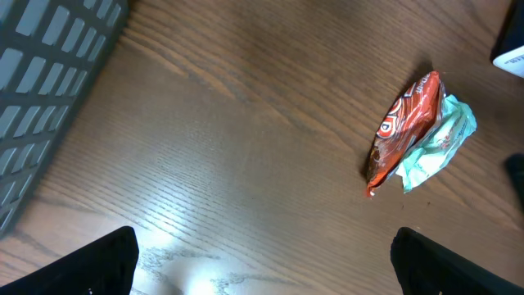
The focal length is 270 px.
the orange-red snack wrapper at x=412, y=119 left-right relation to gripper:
right
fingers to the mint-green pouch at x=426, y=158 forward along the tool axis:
0.195 metres
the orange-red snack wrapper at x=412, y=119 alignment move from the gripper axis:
0.175 metres right / 0.034 metres down
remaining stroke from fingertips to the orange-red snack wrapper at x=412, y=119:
0.225 metres
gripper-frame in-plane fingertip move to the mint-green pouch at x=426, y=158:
0.186 metres right / 0.071 metres down
